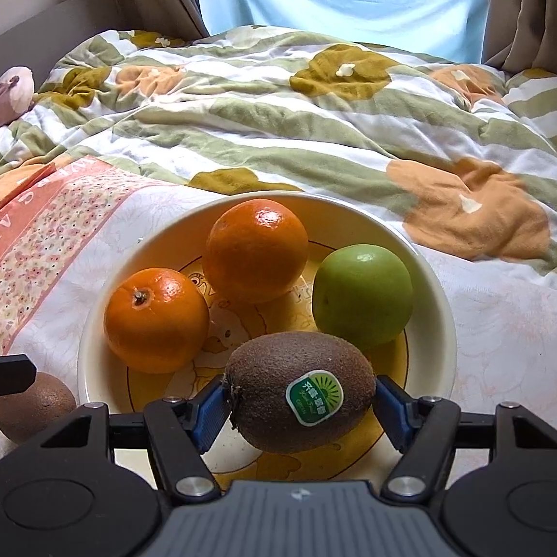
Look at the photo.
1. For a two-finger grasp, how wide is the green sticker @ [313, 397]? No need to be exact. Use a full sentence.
The green sticker @ [313, 397] measures 2 centimeters across.
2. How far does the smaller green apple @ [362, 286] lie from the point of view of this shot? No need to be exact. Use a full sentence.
The distance between the lens and the smaller green apple @ [362, 286] is 16 centimeters.
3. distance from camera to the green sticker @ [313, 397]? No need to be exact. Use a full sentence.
Along the camera's viewing axis, the green sticker @ [313, 397] is 11 centimeters out.
